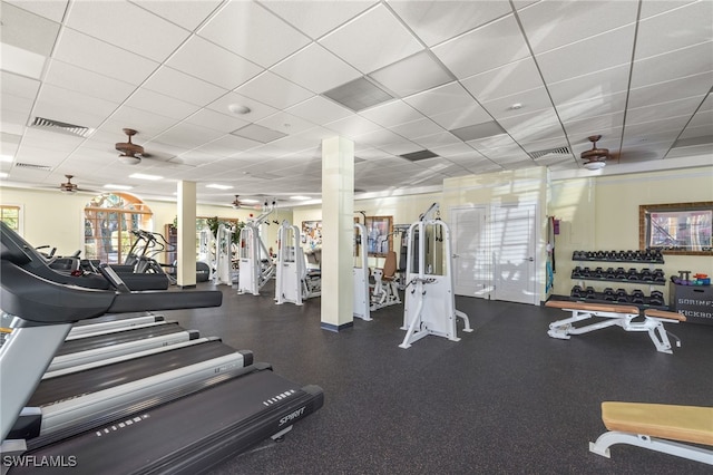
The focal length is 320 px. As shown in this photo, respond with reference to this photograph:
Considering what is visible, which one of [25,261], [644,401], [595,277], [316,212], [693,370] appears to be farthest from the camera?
[316,212]

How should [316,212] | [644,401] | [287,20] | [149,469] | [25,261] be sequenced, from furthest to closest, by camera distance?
[316,212] → [644,401] → [287,20] → [149,469] → [25,261]

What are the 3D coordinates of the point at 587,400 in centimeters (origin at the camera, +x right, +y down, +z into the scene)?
(184, 130, 255)

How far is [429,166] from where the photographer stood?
20.9 ft

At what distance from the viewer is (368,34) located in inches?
88.4

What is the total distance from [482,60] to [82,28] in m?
2.90

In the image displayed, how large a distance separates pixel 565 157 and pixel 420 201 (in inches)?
163

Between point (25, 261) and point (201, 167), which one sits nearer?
point (25, 261)

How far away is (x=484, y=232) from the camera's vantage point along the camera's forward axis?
6.79 meters

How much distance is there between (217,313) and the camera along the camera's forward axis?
551 cm

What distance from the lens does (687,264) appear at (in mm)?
5488

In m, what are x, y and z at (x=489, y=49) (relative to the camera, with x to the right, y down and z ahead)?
(1.00, -1.41, 2.41)

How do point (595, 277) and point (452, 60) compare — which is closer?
point (452, 60)

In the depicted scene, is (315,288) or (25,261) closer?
(25,261)

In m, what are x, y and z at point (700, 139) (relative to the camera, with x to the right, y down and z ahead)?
(4.87, -1.38, 4.54)

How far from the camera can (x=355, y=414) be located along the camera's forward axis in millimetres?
2334

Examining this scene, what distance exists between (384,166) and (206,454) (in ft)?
18.2

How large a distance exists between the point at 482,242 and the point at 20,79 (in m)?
7.08

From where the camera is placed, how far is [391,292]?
649 cm

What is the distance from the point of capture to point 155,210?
36.5 feet

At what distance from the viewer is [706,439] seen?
156cm

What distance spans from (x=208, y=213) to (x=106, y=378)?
11.3m

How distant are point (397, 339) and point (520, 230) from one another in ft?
12.4
